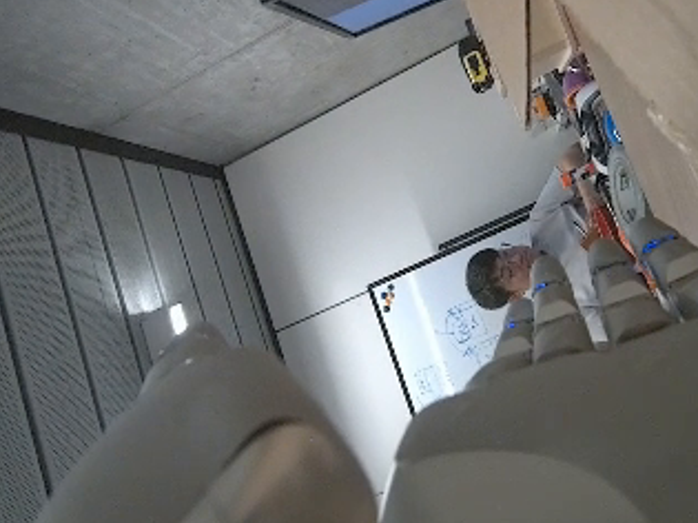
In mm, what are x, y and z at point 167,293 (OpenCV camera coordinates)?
(-693, 110, 2081)

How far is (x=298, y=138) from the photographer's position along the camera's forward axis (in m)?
2.55

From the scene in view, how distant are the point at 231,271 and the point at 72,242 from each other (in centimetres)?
78.2

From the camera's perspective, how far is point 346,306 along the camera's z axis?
2.44 m

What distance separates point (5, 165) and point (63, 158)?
0.21m

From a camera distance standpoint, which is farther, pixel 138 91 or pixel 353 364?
pixel 353 364

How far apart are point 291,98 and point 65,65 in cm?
88.6

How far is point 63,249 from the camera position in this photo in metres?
1.76

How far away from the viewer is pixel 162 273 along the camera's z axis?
2.10 meters

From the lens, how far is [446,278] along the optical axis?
79.17 inches

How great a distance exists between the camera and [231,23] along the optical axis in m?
1.68

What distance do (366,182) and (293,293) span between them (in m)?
0.63

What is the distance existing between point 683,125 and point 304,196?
8.010 ft

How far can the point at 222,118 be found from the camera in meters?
2.25

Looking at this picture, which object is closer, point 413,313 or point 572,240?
point 572,240

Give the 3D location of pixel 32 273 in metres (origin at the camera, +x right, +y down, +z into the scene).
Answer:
(-0.928, 0.027, 1.644)

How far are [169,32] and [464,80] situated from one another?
126.6cm

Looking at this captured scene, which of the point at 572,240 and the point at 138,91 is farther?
the point at 138,91

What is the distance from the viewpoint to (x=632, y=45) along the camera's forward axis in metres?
0.12

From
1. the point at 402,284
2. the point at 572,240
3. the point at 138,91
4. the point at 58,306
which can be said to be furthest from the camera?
the point at 402,284

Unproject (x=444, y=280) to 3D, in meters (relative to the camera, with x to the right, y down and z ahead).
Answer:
(0.408, 0.070, 2.016)

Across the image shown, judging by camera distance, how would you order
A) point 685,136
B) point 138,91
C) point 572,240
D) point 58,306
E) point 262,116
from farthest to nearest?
point 262,116 > point 138,91 > point 58,306 > point 572,240 > point 685,136

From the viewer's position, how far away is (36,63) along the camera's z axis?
1600mm
